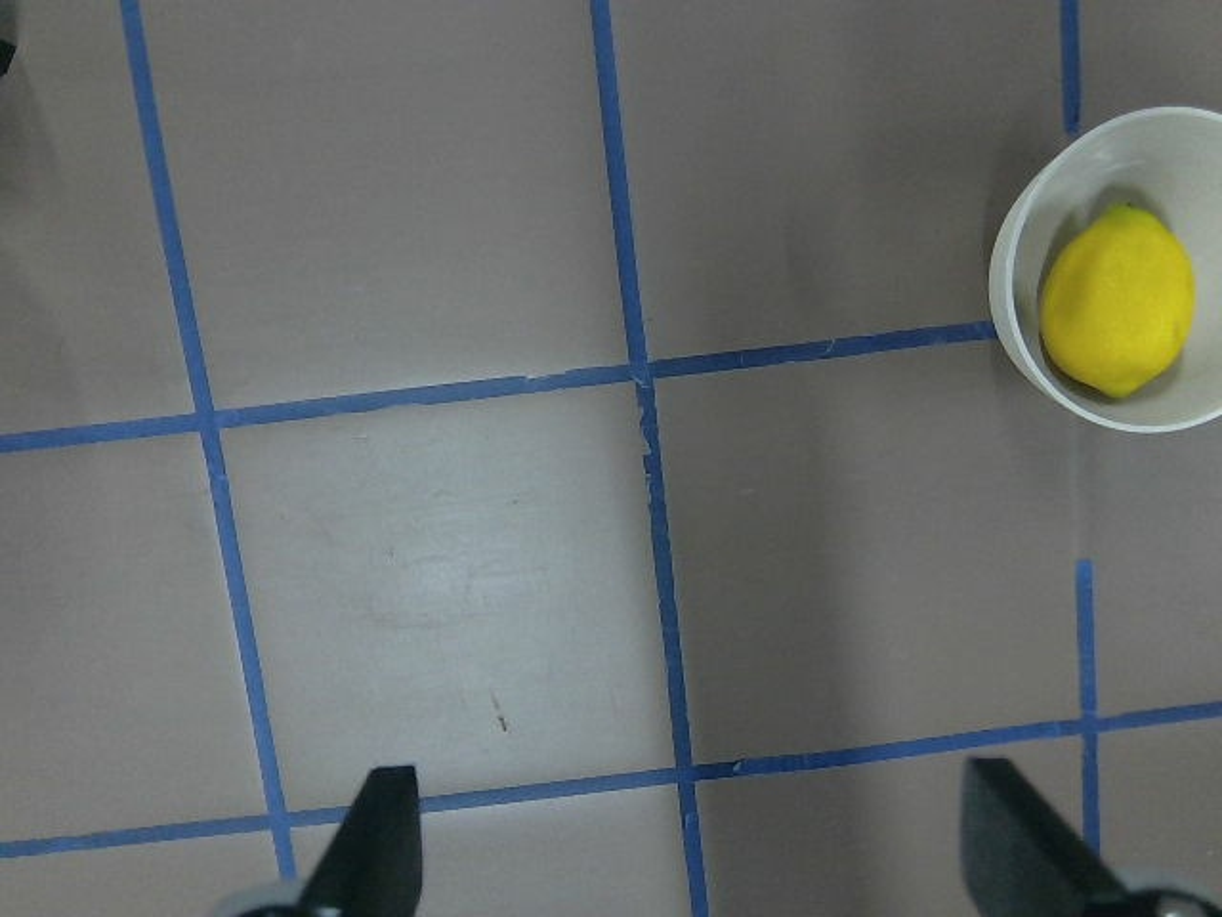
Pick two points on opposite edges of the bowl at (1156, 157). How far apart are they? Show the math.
Physical size ≈ 14.0 cm
Edges: (1105, 125), (1105, 425)
Apparent size = 425 - 125 = 300 px
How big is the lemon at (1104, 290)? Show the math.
Physical size ≈ 7.6 cm
Edges: (1063, 249), (1174, 360)
Apparent size = sqrt((1174 - 1063)^2 + (360 - 249)^2) = 157 px
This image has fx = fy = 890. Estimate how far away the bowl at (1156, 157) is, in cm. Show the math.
Distance from the camera = focal length * physical size / apparent size = 890 * 14.0 / 300 = 41.5 cm
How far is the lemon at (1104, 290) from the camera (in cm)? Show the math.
Distance from the camera = focal length * physical size / apparent size = 890 * 7.6 / 157 = 43.1 cm
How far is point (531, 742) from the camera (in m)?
0.514
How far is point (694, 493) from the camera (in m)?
0.493
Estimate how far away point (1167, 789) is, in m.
0.526
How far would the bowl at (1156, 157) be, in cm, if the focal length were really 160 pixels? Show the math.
Distance from the camera = focal length * physical size / apparent size = 160 * 14.0 / 300 = 7.5 cm
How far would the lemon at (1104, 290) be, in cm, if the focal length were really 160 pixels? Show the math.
Distance from the camera = focal length * physical size / apparent size = 160 * 7.6 / 157 = 7.7 cm
